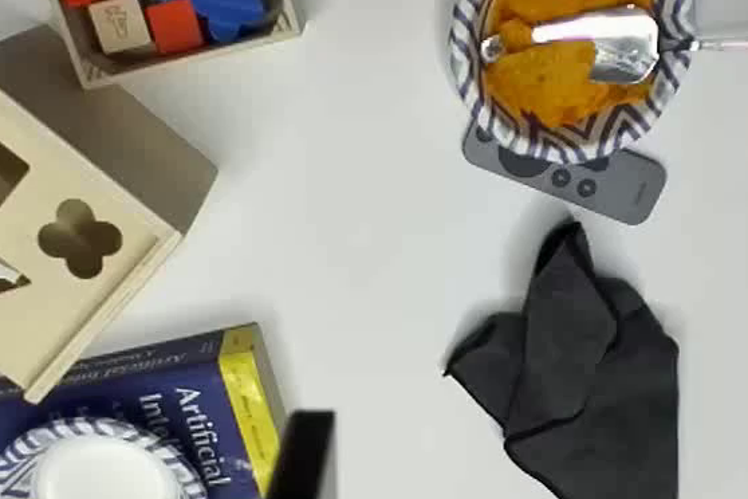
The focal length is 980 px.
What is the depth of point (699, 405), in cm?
75.0
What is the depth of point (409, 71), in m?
0.639
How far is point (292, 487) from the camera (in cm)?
13.0
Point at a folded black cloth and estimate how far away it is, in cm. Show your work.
Location: (595, 411)
Edge pixels: (517, 466), (670, 335)
Size in pixels = √((670 - 517)² + (466 - 335)²) = 201 px
Actual size ≈ 14.6 cm
Depth = focal length · actual size / size in pixels = 980 · 14.6 / 201 = 71.2 cm
